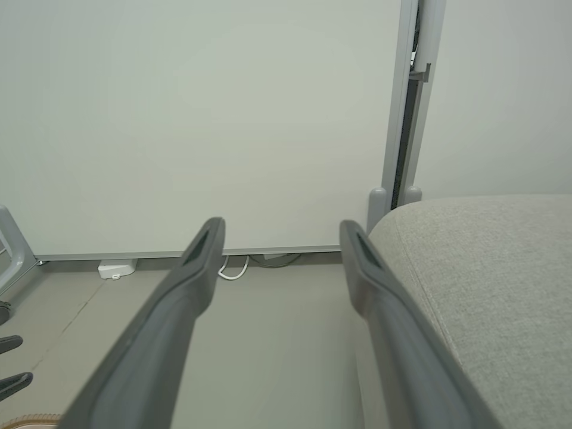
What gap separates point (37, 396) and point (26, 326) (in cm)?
23.1

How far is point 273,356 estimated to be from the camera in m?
0.597

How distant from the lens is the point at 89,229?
0.756 m

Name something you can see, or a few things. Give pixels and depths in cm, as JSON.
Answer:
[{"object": "floor", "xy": [276, 357], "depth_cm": 59.3}]

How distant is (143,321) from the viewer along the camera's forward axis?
0.067 meters

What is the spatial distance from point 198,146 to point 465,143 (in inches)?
22.95

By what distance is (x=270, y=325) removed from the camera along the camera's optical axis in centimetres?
66.3

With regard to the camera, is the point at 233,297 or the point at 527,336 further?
the point at 233,297

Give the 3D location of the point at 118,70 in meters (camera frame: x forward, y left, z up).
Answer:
(0.561, 0.331, 0.286)

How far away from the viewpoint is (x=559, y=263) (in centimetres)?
25.5

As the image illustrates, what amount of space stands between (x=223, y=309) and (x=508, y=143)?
2.460 ft

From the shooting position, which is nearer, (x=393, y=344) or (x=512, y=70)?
(x=393, y=344)

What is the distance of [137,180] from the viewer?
68.2 centimetres

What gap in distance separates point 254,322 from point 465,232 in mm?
499

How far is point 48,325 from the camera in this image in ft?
2.246

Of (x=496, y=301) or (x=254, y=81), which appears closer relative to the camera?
(x=496, y=301)

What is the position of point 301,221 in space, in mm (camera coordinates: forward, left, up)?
(733, -39, -18)

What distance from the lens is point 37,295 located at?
775mm
